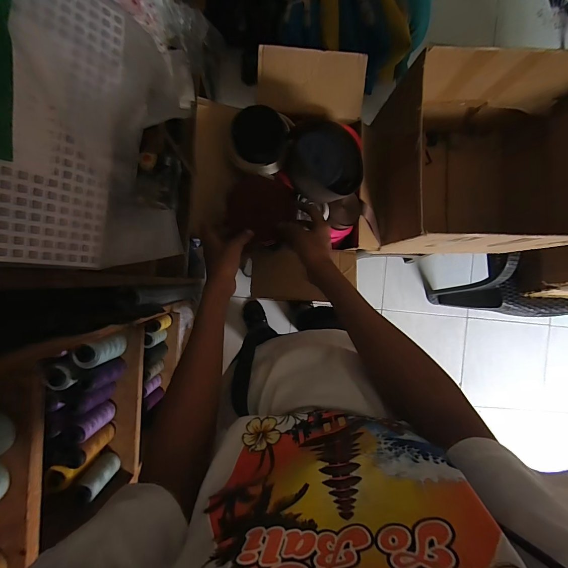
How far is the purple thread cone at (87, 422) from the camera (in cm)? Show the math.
Edge pixels: (68, 440), (114, 403)
Physical span: about 11.7 cm
Span in pixels = sqrt((114 - 68)^2 + (440 - 403)^2) = 59 px
Focal length: about 310 px
Distance from the camera = focal length * physical span / span in pixels = 310 * 11.7 / 59 = 61.5 cm
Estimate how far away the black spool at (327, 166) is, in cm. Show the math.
Edge pixels: (320, 119), (320, 203)
Physical span: about 15.0 cm
Span in pixels = 203 - 119 = 84 px
Distance from the camera = focal length * physical span / span in pixels = 310 * 15.0 / 84 = 55.4 cm
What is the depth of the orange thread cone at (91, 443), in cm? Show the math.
Edge pixels: (68, 468), (114, 425)
Physical span: about 12.5 cm
Span in pixels = sqrt((114 - 68)^2 + (468 - 425)^2) = 63 px
Distance from the camera = focal length * physical span / span in pixels = 310 * 12.5 / 63 = 61.5 cm
